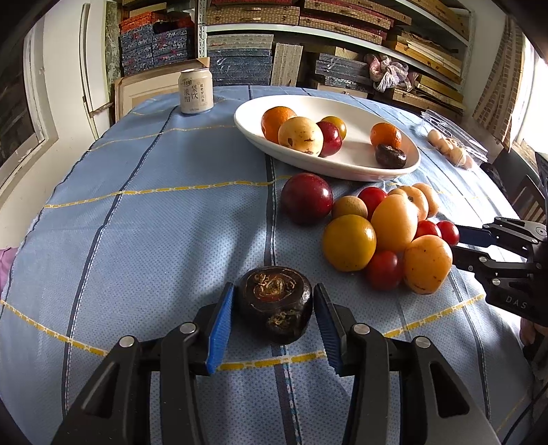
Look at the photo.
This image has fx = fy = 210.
the spot at (x=180, y=93)/the spot at (x=305, y=71) farther from lens ... The spot at (x=305, y=71).
depth of the spot at (x=364, y=327) ... 7.2 cm.
far object the spot at (x=267, y=409) vs the spot at (x=121, y=96) ... The spot at (x=121, y=96).
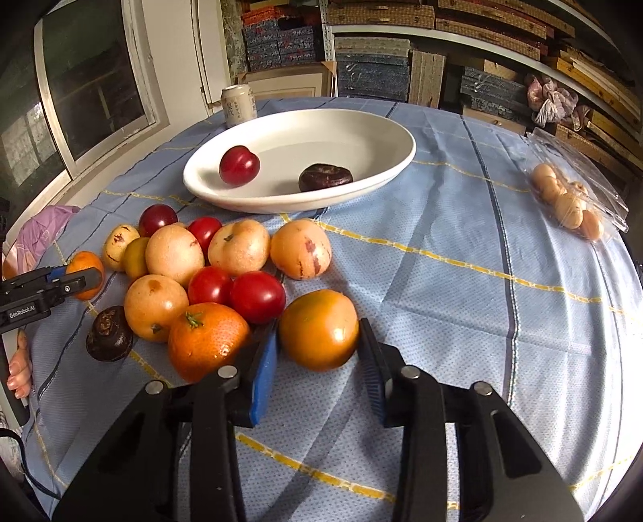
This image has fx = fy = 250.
the spot at (x=481, y=184)/the spot at (x=336, y=474) farther from lens ... The spot at (x=481, y=184).
depth of the spot at (x=204, y=207) ... 23.2 cm.
far object the spot at (x=511, y=288) vs the spot at (x=322, y=471) ... The spot at (x=511, y=288).
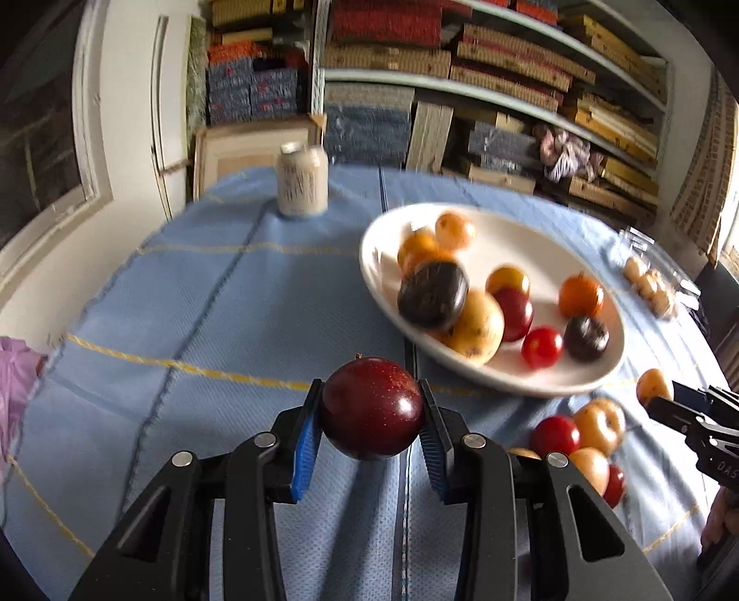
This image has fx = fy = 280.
the spot at (x=220, y=173)/the spot at (x=279, y=309) farther from lens ... The spot at (x=220, y=173).
depth of the spot at (x=347, y=112) ... 102.6 cm.
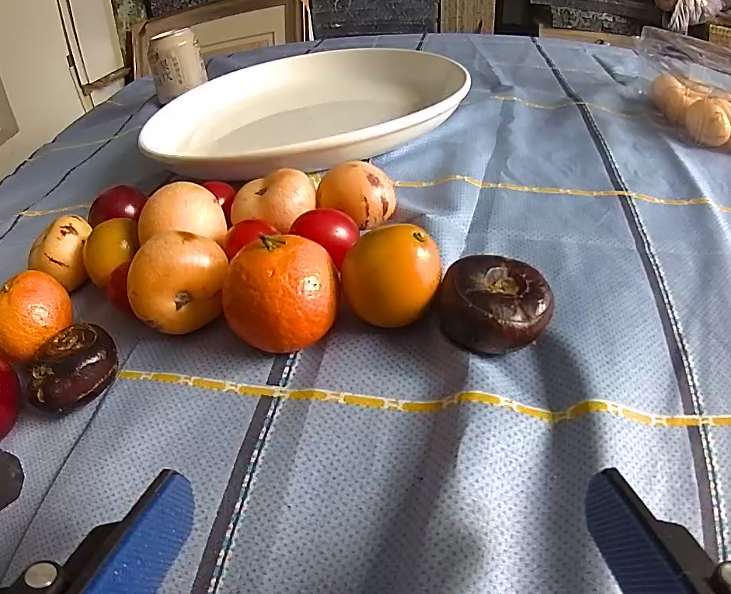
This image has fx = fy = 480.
the spot at (x=510, y=125)/the spot at (x=116, y=355) farther from lens ... The spot at (x=510, y=125).
depth of the spot at (x=415, y=312) ... 17.4 cm.
